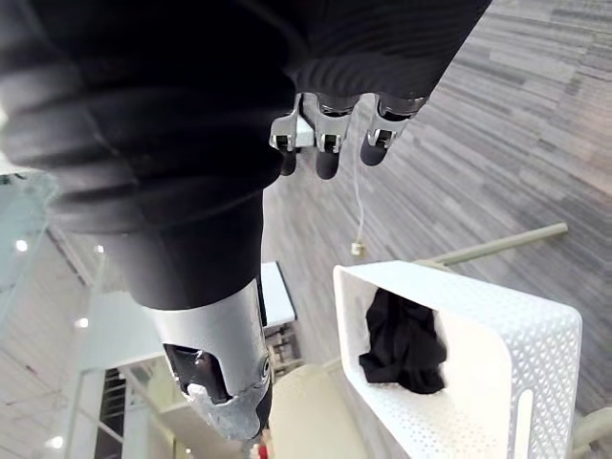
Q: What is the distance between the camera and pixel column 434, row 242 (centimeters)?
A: 108 centimeters or so.
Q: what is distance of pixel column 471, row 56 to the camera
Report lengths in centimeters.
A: Somewhere near 82 centimeters.
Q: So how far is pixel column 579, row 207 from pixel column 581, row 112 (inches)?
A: It's about 8 inches.
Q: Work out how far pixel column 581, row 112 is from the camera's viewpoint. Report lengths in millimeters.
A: Roughly 588 millimeters from the viewpoint.
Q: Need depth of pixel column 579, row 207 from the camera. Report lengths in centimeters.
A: About 62 centimeters from the camera.
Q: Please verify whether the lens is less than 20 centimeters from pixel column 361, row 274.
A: no
